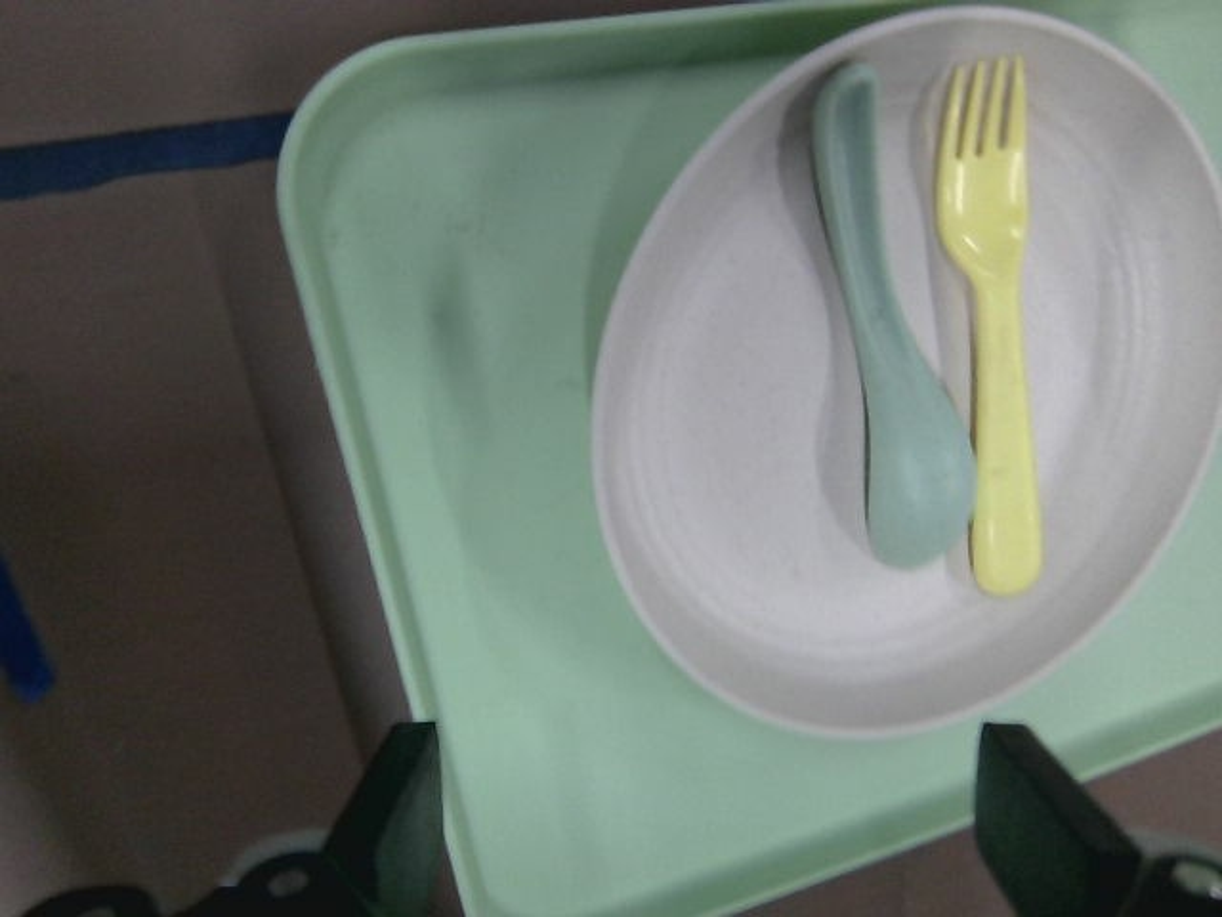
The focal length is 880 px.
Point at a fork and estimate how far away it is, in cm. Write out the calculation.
Position in the image: (982, 148)
Opposite edges: (977, 62), (996, 593)
Size in the image = √((996 - 977)² + (593 - 62)²) = 531 px
True size ≈ 15.9 cm
Distance from the camera = focal length × true size / size in the image = 880 × 15.9 / 531 = 26.4 cm
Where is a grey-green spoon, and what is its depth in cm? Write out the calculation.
Position in the image: (919, 447)
Opposite edges: (857, 64), (930, 560)
Size in the image = √((930 - 857)² + (560 - 64)²) = 501 px
True size ≈ 14.7 cm
Distance from the camera = focal length × true size / size in the image = 880 × 14.7 / 501 = 25.8 cm
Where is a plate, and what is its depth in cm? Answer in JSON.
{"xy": [728, 392], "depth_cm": 25.5}
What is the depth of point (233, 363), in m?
0.221
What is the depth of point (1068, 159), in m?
0.259
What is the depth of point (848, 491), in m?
0.276
